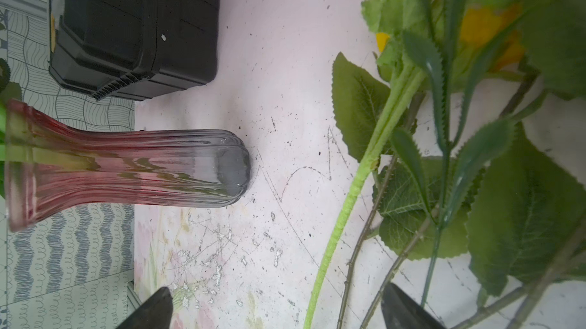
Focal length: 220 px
What's the remaining forward stroke to the light green stem located at column 404, row 88? No need to be exact. Spell it out.

six centimetres

Which way, up or down in the wrist camera picture, should the jaws move so they point straight at the light green stem located at column 404, row 88?

up

If the end effector travels 11 centimetres straight along where it's pointed, does it stop short of the black toolbox located at column 134, row 39?

yes

You're trying to reach the light green stem located at column 404, row 88. Move left or right?

right

Determine the left-right offset of the black toolbox located at column 134, row 39 from the fingertips. No need to be exact. Spell it out.

left by seventeen centimetres

In the wrist cam view, is the black toolbox located at column 134, row 39 up or down from where the gripper points, and by how much? No need to be exact. Spell it out.

up by eleven centimetres

